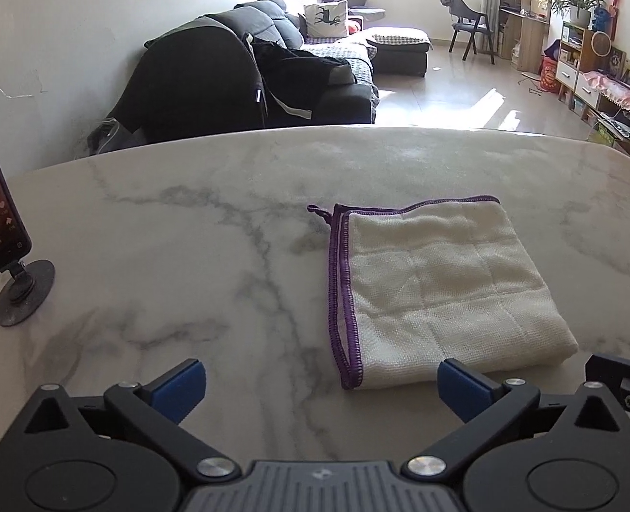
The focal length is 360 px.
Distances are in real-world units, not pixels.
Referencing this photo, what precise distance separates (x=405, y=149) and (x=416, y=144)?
0.019m

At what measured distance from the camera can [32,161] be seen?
2.272 feet

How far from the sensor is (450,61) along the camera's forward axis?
3.447 m

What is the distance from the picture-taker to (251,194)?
337mm

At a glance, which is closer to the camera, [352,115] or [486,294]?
[486,294]

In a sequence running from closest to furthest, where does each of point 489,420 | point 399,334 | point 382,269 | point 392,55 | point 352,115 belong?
point 489,420, point 399,334, point 382,269, point 352,115, point 392,55

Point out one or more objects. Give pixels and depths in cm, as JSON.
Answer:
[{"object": "round black stand", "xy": [25, 294], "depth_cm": 26.3}, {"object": "dark sofa", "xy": [245, 74], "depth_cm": 92.6}, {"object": "white towel", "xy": [438, 291], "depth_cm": 22.3}, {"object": "marble table", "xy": [187, 243], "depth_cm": 29.5}]

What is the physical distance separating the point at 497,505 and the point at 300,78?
4.080 feet

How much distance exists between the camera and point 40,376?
0.205 m

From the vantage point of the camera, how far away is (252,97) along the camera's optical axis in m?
0.861

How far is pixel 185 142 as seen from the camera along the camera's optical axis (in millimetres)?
448

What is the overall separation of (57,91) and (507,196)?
1.086 m

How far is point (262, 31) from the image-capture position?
1808mm

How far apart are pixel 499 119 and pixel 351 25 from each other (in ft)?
5.283

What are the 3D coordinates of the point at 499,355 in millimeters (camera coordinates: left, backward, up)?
(-108, -185, -57)

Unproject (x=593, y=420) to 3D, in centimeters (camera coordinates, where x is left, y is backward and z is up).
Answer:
(-7.4, -6.6, -4.3)

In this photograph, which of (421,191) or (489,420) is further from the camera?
(421,191)

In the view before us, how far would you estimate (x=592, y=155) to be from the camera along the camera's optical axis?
36.4 centimetres
